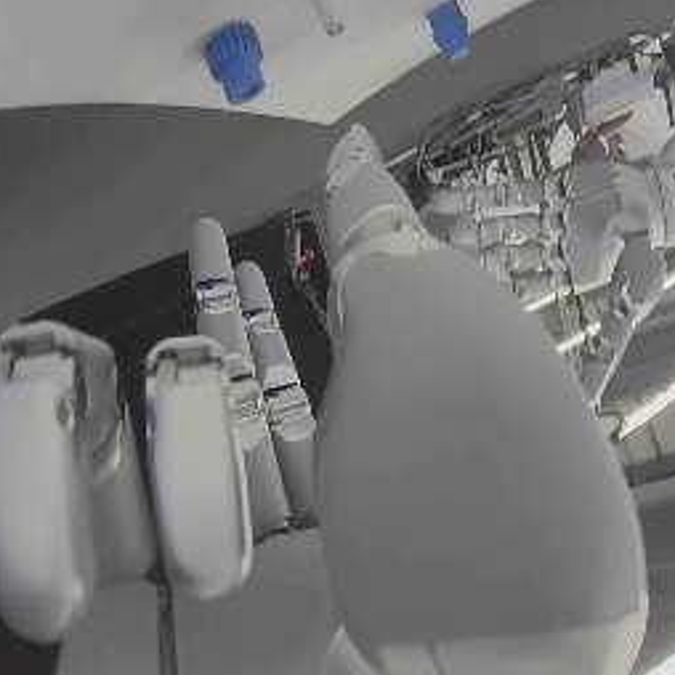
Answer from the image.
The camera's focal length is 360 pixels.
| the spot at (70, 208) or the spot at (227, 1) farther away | the spot at (70, 208) |
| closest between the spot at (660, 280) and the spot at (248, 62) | the spot at (248, 62) |
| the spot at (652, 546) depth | 2096 mm |
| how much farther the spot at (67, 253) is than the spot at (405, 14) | 64 mm |
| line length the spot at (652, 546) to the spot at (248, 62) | 3636 mm |
